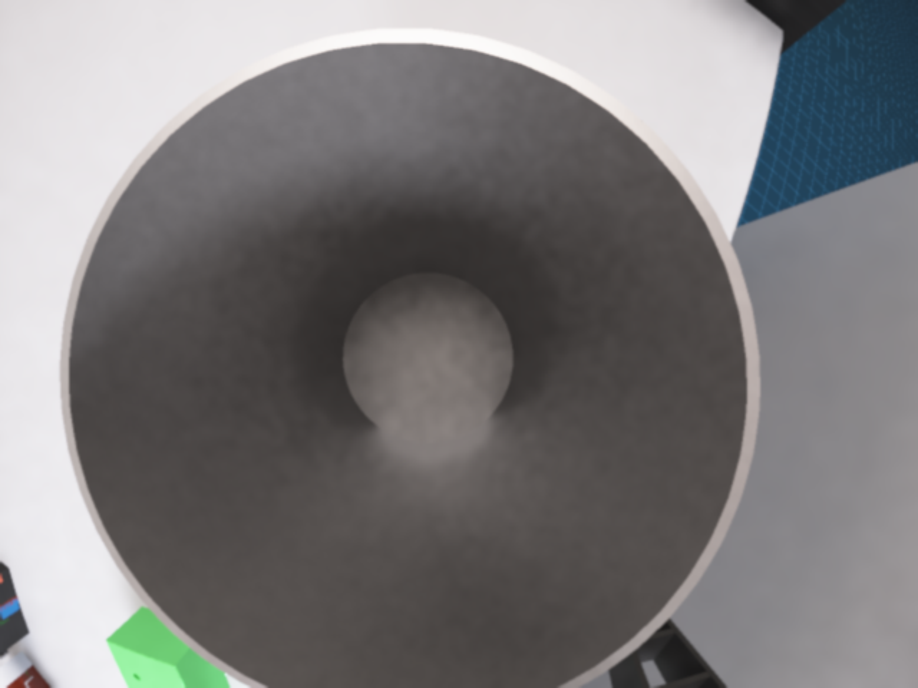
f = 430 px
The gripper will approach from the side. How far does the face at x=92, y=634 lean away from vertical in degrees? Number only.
90

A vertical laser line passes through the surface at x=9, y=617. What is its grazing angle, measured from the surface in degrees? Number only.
0

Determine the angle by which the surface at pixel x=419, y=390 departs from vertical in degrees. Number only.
90

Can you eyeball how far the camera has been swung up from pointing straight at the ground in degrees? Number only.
2

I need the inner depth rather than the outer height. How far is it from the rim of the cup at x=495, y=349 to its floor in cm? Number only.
12.0

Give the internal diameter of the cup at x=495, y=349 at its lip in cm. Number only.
8.0

